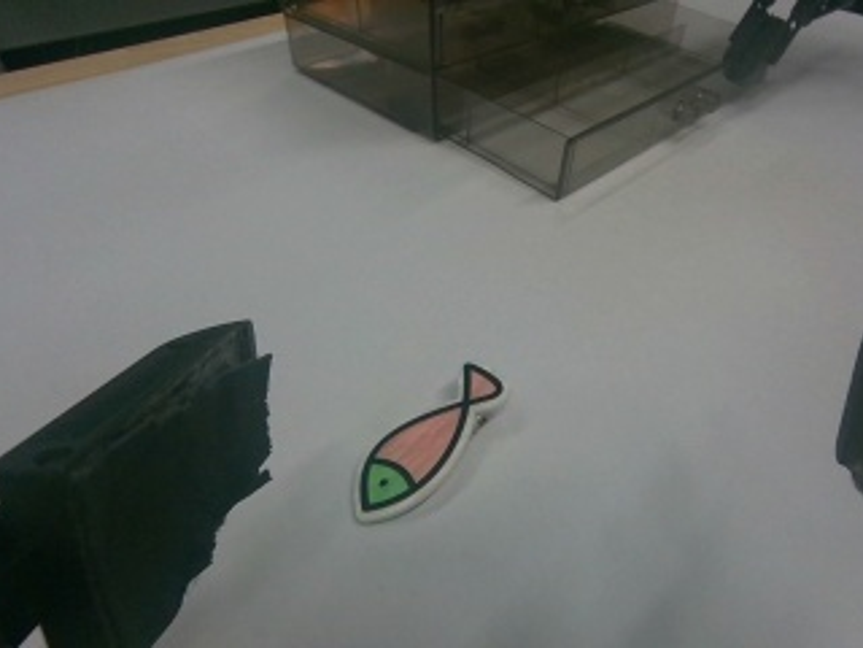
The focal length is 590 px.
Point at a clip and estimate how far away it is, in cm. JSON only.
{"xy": [427, 446], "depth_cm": 16.7}
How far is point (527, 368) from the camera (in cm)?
20.0
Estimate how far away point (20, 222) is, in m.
0.244
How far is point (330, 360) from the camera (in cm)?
19.8
